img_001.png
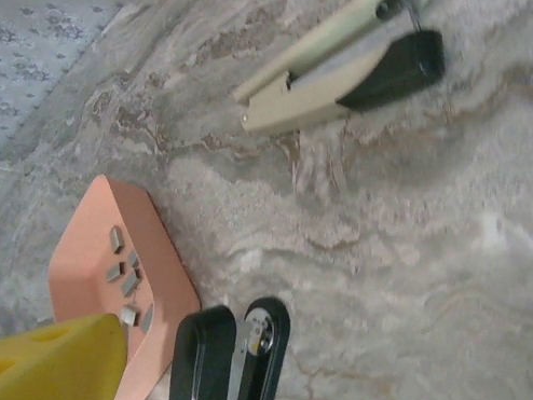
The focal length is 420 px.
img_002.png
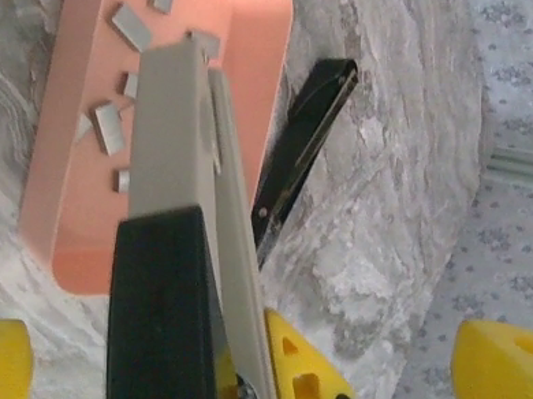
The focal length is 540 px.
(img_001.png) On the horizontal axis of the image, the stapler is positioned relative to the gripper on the right.
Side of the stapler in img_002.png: left.
